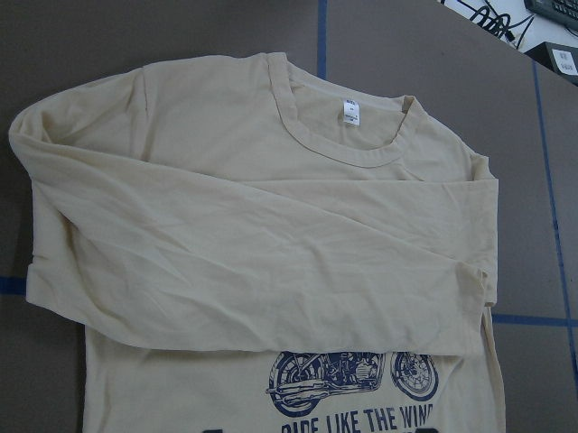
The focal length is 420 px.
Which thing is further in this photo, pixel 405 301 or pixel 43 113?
pixel 405 301

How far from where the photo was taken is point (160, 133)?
0.310 m

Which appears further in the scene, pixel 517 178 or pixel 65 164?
pixel 517 178

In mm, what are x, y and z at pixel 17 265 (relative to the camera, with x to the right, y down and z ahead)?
(-160, 28, 247)

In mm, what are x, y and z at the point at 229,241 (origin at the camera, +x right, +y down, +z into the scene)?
(-44, 17, 313)

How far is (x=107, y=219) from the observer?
0.872 ft

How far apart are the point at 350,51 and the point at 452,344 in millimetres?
317

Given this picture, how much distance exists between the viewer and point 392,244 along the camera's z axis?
403 millimetres

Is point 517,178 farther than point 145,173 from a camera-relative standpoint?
Yes

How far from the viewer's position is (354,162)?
1.328 ft

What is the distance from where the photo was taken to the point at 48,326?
24.8 centimetres

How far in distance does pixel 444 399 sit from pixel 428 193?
0.675 feet

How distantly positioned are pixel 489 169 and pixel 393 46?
0.196 meters

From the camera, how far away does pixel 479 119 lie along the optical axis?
540 millimetres

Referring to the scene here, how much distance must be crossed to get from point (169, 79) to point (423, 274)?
29.2 centimetres

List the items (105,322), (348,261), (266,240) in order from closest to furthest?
(105,322) → (266,240) → (348,261)

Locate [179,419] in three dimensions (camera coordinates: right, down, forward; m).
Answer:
(-0.072, 0.130, 0.273)

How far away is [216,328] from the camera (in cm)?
28.6

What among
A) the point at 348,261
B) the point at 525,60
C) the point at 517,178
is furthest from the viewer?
the point at 525,60

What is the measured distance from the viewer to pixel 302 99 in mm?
389

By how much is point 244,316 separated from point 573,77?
838 millimetres

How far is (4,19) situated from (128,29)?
7.9 centimetres

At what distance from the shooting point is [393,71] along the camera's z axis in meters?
0.470
